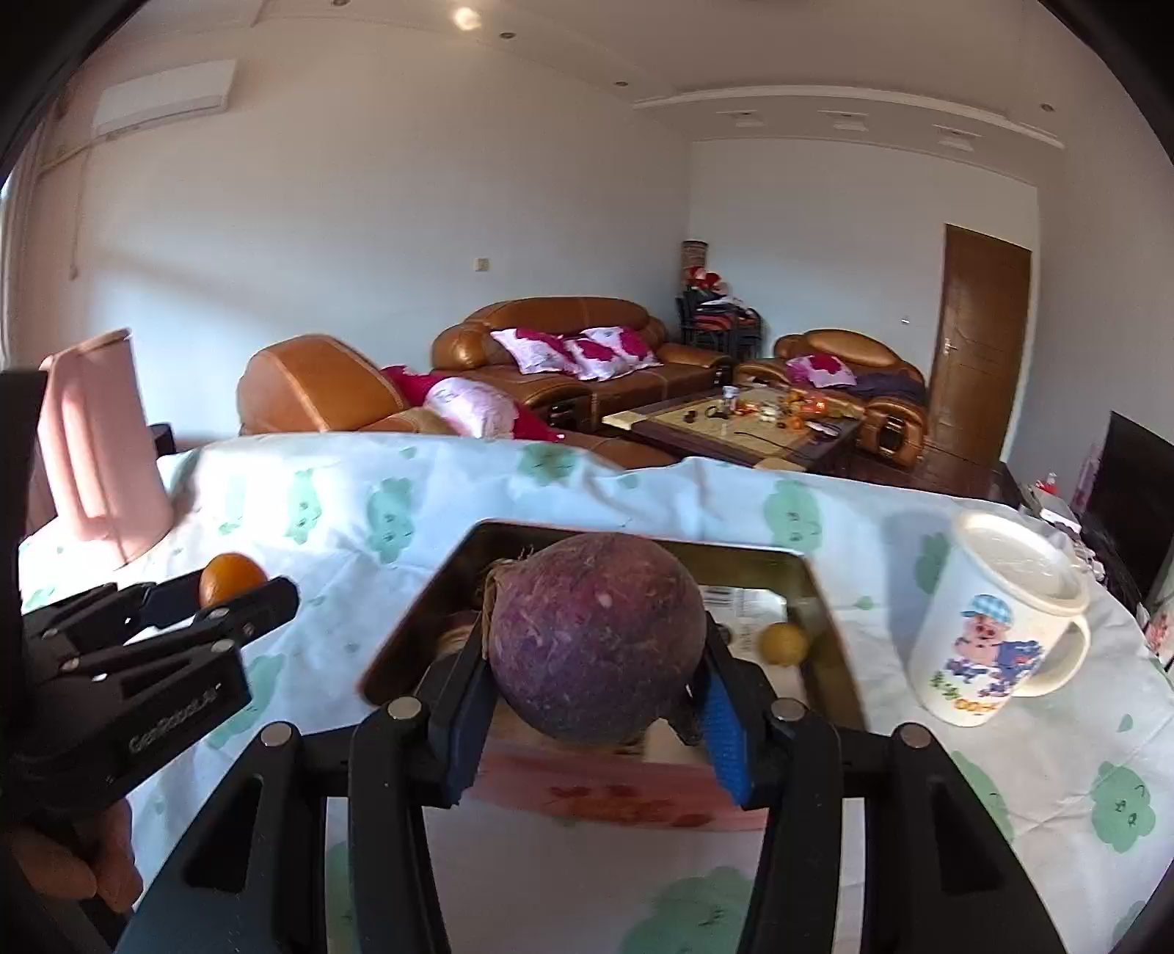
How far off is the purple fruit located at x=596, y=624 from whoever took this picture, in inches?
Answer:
3.2 in
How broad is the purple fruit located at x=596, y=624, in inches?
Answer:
1.8 in
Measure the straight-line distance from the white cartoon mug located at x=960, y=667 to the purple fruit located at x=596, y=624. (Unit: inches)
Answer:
8.4 in
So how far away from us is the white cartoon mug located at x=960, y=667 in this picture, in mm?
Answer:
162 mm
